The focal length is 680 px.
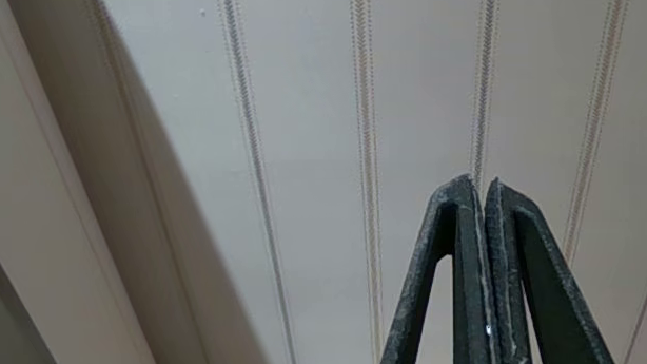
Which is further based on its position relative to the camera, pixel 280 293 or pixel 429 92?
pixel 280 293

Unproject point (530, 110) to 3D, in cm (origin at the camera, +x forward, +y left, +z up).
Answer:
(63.7, -20.1, 6.9)

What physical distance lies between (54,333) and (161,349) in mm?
291

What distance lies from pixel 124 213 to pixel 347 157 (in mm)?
267

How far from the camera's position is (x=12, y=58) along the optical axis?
629mm

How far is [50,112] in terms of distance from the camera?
68.4 cm

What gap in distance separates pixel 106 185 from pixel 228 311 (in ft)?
0.736

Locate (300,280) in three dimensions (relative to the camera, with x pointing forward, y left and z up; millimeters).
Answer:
(826, 25, -120)

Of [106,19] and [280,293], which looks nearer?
[106,19]

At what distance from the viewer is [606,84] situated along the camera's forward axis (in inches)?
23.92

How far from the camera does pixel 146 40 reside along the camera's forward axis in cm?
64.8

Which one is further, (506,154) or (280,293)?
(280,293)

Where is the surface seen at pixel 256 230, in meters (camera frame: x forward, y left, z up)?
(0.782, 0.073, -0.056)

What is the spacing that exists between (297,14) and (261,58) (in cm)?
5.9

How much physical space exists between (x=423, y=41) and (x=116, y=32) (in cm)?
27.6

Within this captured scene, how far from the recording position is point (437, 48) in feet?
2.002

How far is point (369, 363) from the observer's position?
913mm

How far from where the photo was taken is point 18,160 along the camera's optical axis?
62.8 cm

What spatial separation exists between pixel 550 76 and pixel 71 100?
1.518 feet

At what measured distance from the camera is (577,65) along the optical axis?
60.1 centimetres

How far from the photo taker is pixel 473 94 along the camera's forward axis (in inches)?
25.06
